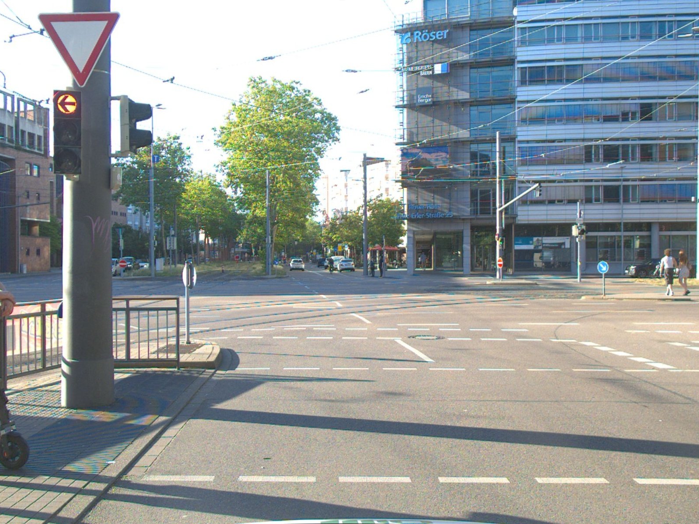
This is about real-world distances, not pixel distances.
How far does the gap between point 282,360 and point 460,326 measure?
258 inches

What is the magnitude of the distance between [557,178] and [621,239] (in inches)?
281

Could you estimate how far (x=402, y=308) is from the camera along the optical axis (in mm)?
22295

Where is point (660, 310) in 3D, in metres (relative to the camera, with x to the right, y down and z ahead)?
(9.10, 1.36, 20.81)

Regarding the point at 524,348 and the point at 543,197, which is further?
the point at 543,197

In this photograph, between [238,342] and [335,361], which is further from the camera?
[238,342]

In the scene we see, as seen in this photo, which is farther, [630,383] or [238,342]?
[238,342]

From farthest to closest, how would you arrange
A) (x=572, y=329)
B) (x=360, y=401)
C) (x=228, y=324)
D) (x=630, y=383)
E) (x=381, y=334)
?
(x=228, y=324) > (x=572, y=329) > (x=381, y=334) > (x=630, y=383) > (x=360, y=401)

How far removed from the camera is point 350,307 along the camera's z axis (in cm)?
2295

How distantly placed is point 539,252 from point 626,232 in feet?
24.0

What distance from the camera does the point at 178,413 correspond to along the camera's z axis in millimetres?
7127

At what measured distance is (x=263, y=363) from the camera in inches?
420

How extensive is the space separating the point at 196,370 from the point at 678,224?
59.3 meters

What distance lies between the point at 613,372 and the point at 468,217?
53017 mm

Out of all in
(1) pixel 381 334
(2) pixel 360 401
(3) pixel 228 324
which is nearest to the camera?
(2) pixel 360 401

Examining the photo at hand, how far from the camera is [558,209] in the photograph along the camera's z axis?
197 feet

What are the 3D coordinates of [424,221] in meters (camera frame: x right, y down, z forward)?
(6.79, -3.47, 63.81)

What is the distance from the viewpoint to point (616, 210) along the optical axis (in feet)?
196

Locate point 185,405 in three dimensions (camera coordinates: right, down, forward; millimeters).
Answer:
(-1732, 1450, 7437)

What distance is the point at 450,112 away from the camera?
63527mm

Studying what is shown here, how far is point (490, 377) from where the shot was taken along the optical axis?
30.9 ft

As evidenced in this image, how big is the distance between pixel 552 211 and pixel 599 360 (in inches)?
2010

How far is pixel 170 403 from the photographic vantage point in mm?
7534
